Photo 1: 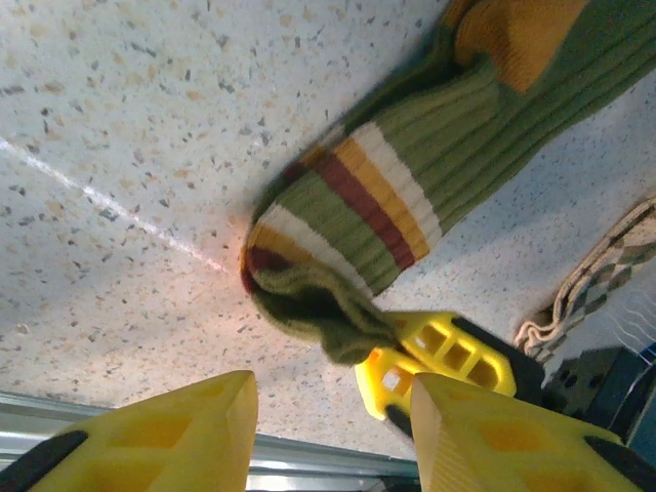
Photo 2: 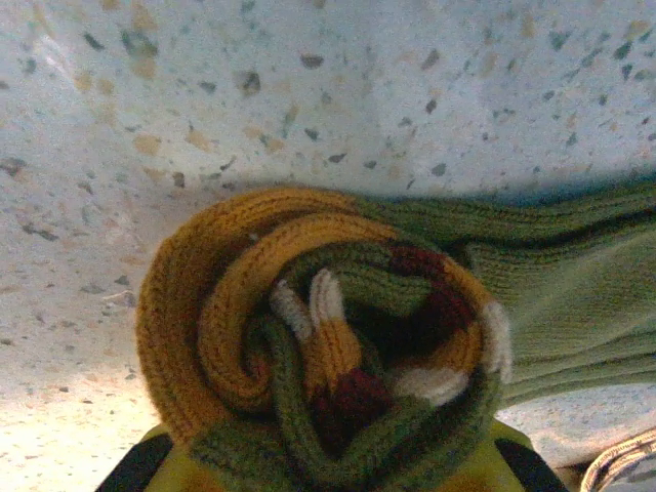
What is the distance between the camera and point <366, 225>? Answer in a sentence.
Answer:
I'd say 7.1 centimetres.
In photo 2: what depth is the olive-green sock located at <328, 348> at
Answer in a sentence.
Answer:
Its depth is about 6.7 centimetres.
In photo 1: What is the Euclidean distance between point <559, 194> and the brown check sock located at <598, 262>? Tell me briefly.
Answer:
Approximately 11.5 centimetres.
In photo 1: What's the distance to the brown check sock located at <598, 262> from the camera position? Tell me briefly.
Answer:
Approximately 31.9 centimetres.
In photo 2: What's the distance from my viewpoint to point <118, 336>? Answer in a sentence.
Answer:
It's about 8.9 centimetres away.
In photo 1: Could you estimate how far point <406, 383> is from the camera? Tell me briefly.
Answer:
Around 15.5 centimetres.
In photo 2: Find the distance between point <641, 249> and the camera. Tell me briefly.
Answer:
Roughly 8.7 centimetres from the viewpoint.
